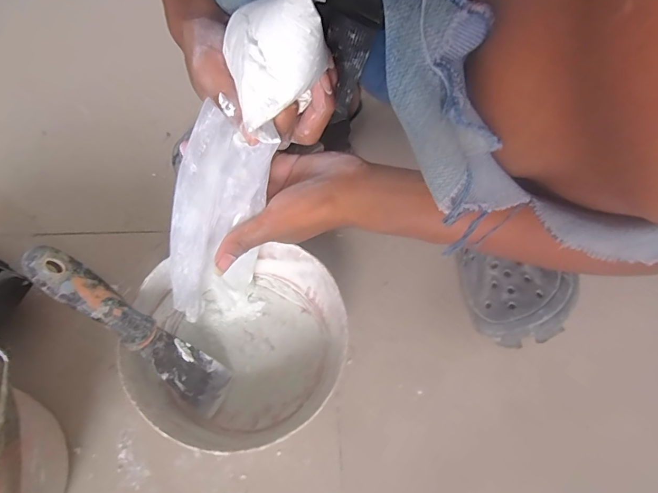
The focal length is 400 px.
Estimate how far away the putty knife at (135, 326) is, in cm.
33.8
